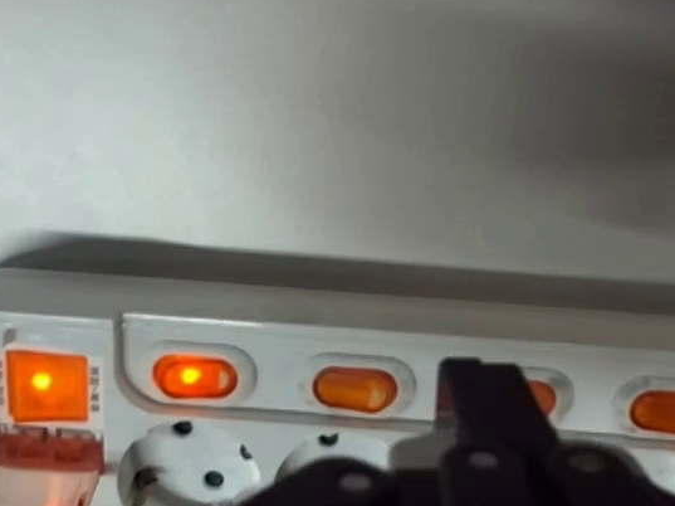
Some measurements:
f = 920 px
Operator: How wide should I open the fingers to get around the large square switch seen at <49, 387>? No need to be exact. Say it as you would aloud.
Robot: one inch
